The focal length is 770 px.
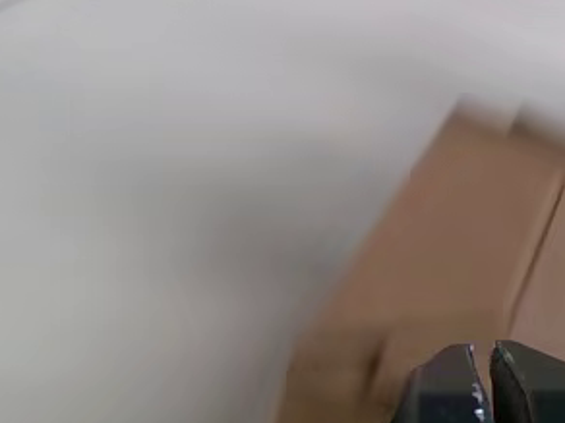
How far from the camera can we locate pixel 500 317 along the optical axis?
4.79 inches

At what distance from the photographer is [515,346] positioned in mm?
85

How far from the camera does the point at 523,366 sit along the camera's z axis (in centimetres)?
7.7

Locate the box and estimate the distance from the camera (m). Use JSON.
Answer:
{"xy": [488, 310], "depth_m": 0.124}

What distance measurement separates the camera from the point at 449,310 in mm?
124

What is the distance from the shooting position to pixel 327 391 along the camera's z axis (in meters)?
0.12

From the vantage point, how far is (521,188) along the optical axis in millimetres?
156

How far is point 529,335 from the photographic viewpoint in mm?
122

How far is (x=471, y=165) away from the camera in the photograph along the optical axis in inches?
6.46
